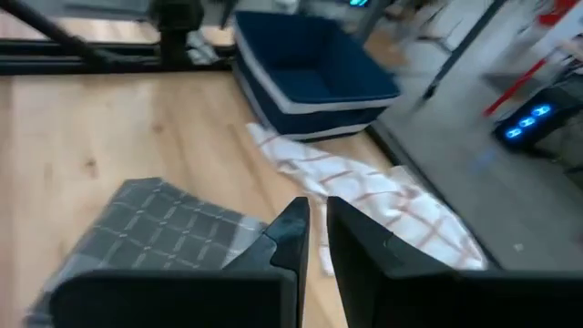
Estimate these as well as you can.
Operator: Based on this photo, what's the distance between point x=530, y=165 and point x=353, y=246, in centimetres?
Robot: About 311.8 centimeters.
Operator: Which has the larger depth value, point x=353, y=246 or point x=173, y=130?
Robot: Point x=173, y=130.
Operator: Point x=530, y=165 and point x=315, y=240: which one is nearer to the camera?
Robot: Point x=315, y=240.
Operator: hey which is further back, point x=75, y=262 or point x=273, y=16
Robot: Point x=273, y=16.
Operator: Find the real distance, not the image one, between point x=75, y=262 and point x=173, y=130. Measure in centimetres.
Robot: About 26.7 centimeters.
